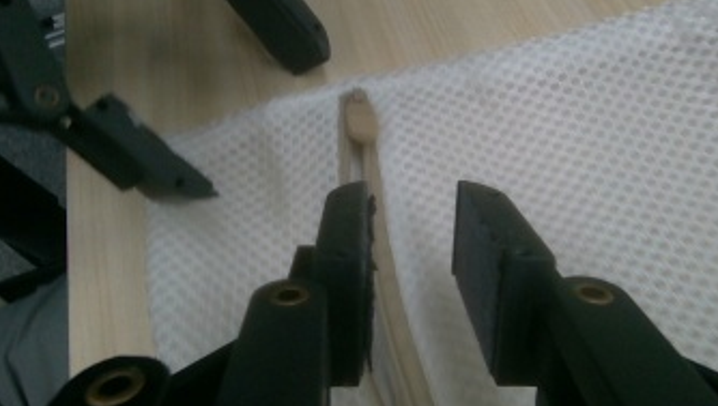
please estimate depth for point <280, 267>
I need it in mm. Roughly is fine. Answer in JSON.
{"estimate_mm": 150}
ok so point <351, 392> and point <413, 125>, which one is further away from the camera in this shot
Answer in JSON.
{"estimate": "point <413, 125>"}
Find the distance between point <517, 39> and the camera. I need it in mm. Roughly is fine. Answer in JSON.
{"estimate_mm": 168}
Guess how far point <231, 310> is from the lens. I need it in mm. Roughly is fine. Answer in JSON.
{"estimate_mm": 148}
